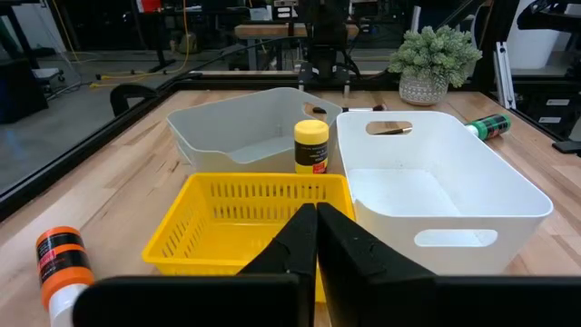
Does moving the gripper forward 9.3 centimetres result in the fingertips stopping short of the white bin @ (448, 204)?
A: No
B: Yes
B: Yes
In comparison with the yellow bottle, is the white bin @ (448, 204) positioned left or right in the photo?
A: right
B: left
A: right
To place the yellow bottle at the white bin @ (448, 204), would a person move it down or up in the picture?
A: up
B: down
B: down
